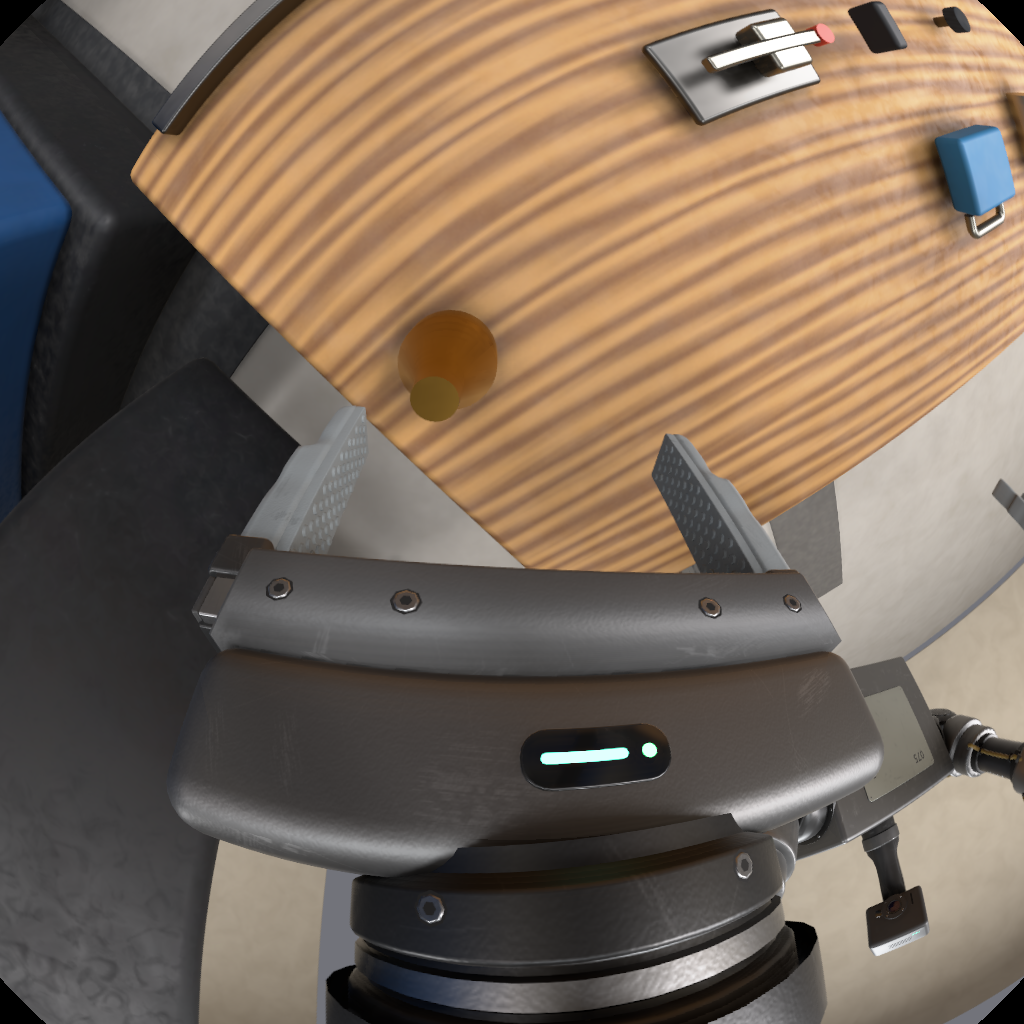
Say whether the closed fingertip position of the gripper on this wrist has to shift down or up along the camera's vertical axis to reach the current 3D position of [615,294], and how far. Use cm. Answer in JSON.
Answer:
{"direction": "up", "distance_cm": 17.4}

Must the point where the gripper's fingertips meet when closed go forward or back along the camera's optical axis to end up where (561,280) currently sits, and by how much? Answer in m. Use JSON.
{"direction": "forward", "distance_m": 0.182}

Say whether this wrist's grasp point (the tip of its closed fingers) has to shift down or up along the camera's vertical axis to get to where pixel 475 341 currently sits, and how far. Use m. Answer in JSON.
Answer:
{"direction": "up", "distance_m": 0.115}

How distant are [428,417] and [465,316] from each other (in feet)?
0.36

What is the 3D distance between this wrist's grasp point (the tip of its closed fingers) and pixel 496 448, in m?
0.29

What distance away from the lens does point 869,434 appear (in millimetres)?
425

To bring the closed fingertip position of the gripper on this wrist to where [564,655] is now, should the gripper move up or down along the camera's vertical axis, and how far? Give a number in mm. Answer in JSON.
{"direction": "down", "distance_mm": 46}

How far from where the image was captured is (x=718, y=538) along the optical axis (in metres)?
0.11

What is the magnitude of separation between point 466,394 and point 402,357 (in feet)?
0.23

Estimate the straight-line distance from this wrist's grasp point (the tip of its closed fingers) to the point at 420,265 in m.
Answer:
0.27

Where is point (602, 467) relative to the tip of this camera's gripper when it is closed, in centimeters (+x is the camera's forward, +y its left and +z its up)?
(30.9, -9.9, 2.4)

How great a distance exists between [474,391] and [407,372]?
0.192 ft

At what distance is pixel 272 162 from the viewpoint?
238 millimetres

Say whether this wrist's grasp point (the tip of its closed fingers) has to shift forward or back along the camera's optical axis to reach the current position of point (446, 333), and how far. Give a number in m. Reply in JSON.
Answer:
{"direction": "forward", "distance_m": 0.164}

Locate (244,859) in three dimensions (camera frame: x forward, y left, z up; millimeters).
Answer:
(2715, 2891, -3756)

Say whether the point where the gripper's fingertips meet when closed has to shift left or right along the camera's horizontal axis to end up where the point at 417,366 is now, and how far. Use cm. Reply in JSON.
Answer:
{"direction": "left", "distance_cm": 7.6}

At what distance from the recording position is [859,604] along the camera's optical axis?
85.74 inches

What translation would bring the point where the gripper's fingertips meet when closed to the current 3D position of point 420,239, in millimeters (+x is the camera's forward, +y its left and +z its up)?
(154, 82, 211)

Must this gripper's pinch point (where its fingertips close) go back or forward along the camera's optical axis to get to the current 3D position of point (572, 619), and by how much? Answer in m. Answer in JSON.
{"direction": "back", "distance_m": 0.089}

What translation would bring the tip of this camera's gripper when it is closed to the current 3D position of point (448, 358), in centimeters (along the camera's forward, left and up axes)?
(15.3, 5.1, 9.2)
